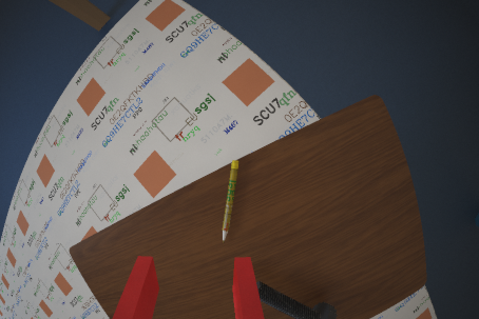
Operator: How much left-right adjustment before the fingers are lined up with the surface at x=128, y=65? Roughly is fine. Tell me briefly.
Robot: Estimate: 98 mm to the left.
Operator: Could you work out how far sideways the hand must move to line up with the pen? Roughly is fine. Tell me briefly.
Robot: 29 mm to the right, more or less.
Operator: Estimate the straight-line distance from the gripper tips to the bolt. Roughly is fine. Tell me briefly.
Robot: Around 171 mm, I'd say.
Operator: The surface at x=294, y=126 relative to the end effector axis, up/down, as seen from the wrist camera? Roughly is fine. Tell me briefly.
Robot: Just 65 mm up.
